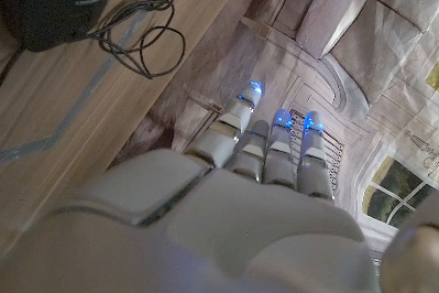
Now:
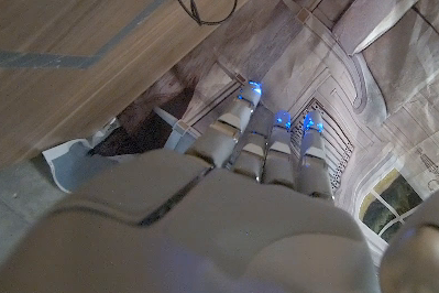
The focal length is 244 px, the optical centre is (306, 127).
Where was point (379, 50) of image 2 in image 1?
[346, 45]
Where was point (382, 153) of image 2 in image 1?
[372, 144]
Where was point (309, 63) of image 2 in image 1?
[280, 76]
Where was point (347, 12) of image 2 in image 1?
[306, 18]
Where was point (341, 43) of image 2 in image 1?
[307, 49]
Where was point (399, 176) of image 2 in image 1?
[394, 162]
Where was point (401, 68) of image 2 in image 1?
[372, 58]
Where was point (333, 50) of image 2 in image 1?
[301, 57]
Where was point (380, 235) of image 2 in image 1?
[387, 222]
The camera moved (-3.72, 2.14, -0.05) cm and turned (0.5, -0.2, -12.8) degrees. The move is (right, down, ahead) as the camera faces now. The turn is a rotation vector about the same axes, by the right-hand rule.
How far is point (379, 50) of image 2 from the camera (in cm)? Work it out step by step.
Same point in image 1: (346, 45)
Lens distortion: small, but non-square pixels can throw off triangulation
Depth ≈ 58.5 cm
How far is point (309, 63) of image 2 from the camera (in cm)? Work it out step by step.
Same point in image 1: (280, 76)
Lens distortion: small, but non-square pixels can throw off triangulation
Depth ≈ 51.5 cm
